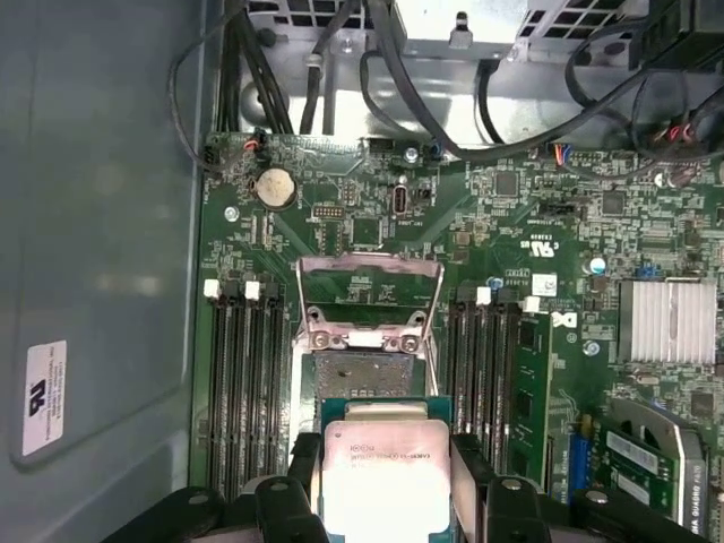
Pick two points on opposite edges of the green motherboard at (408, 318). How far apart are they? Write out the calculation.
Actual span ≈ 22.7 cm
Edge pixels: (197, 315), (629, 322)
Span in pixels = √((629 − 197)² + (322 − 315)²) = 432 px
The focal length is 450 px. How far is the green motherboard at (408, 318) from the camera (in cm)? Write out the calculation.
Depth = focal length × actual span / span in pixels = 450 × 22.7 / 432 = 23.6 cm
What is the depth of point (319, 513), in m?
0.156
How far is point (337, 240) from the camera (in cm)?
23.9
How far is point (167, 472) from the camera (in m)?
0.223
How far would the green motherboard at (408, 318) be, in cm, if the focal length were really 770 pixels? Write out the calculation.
Depth = focal length × actual span / span in pixels = 770 × 22.7 / 432 = 40.5 cm
